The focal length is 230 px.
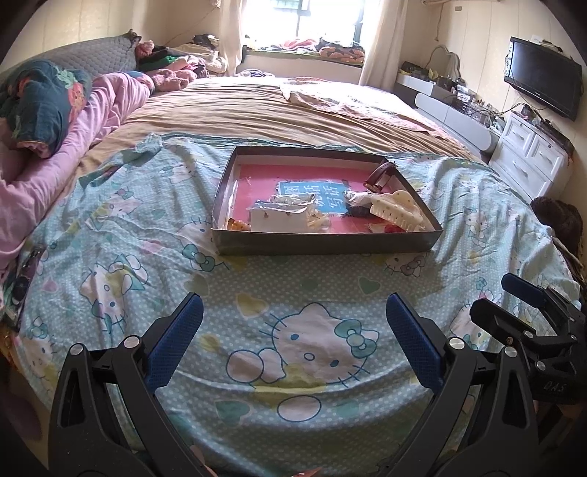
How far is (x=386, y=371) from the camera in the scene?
0.165 metres

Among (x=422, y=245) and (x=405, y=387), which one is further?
(x=422, y=245)

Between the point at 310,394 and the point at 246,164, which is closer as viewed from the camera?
the point at 310,394

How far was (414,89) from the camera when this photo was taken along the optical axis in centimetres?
182.1

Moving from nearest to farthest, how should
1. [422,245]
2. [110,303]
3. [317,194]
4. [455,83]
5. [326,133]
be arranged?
1. [110,303]
2. [422,245]
3. [317,194]
4. [326,133]
5. [455,83]

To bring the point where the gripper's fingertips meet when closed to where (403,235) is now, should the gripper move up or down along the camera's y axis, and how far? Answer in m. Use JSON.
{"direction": "up", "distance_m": 0.034}

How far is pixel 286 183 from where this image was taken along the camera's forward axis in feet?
1.202

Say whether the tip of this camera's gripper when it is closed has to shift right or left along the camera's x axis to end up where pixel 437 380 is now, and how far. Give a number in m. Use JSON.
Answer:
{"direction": "right", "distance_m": 0.051}

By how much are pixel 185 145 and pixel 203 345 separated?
0.433m

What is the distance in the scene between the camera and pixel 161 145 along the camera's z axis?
44.8 cm

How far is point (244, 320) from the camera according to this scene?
0.195 m

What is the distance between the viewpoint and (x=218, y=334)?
0.182 metres

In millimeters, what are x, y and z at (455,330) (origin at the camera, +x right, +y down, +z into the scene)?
(187, 110, 194)

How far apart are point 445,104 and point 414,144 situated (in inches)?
63.87

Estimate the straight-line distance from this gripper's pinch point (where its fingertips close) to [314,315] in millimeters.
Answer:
91

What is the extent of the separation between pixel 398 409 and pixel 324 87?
4.941 ft

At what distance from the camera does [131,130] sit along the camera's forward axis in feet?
1.853

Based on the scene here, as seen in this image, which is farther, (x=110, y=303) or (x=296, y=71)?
(x=296, y=71)

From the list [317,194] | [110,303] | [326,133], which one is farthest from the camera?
[326,133]

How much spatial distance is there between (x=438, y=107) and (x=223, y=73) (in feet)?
6.970

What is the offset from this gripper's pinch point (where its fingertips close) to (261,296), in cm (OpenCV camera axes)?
(-3.1, 2.7, 8.7)

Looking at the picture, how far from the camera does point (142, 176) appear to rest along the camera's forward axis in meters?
0.364

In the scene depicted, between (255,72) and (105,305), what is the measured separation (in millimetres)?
2605

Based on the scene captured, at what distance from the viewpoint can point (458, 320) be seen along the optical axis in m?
0.203

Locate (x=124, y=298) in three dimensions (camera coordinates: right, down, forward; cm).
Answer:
(-18.1, 6.9, 18.5)

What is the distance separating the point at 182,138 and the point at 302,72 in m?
2.468

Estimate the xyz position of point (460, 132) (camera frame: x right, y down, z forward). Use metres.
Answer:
(1.364, -0.828, 1.324)
